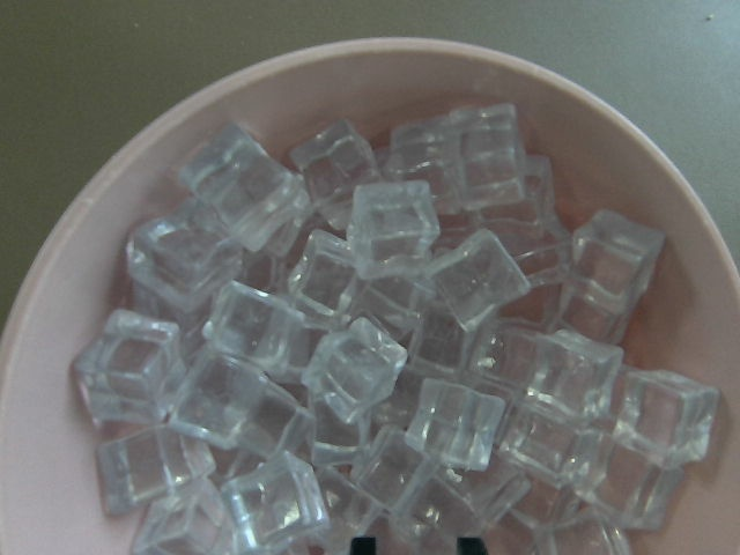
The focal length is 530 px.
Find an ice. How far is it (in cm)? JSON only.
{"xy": [130, 372], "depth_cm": 14.6}
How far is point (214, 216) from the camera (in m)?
0.150
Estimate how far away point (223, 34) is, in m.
0.218
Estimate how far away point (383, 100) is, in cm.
15.5
